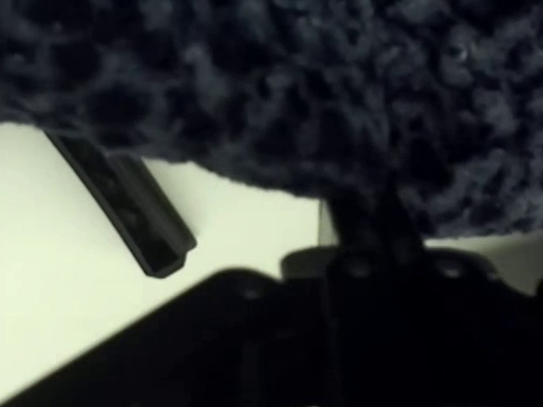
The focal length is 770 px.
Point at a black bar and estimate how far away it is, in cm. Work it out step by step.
Position in the image: (124, 203)
Opposite edges: (100, 209), (150, 173)
Apparent span = sqrt((150 - 100)^2 + (209 - 173)^2) = 62 px
Real span ≈ 2.1 cm
Depth = focal length * real span / apparent span = 770 * 2.1 / 62 = 26.1 cm
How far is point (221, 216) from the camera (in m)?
0.267
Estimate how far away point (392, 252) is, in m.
0.133
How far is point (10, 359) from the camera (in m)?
0.280
